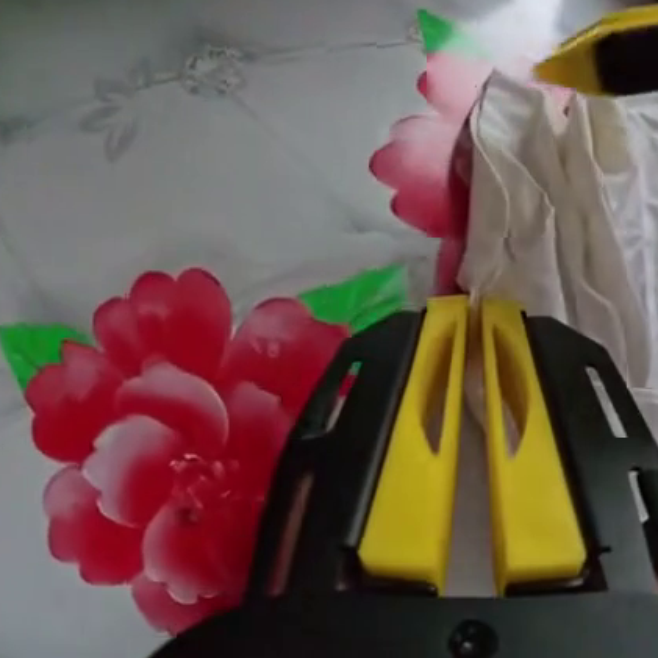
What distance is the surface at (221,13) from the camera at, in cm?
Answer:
Approximately 23.5 cm.
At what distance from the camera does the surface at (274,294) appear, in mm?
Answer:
Approximately 208 mm.
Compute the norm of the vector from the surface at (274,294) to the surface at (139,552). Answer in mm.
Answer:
Approximately 129 mm.
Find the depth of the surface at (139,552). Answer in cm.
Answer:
Approximately 17.7 cm.
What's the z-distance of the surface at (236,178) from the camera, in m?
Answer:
Approximately 0.216 m.
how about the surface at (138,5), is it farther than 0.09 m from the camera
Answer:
Yes.
